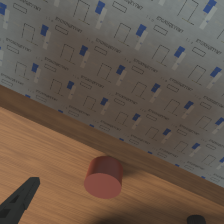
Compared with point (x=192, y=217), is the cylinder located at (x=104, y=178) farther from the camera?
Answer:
no
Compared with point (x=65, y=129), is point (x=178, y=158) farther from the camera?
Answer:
yes
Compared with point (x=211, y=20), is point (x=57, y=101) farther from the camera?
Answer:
yes
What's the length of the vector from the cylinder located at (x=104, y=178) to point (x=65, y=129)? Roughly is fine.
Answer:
Around 6 centimetres, point to point.
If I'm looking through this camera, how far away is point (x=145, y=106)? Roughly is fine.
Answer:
Estimated at 82 centimetres.
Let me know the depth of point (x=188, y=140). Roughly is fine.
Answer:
Estimated at 88 centimetres.
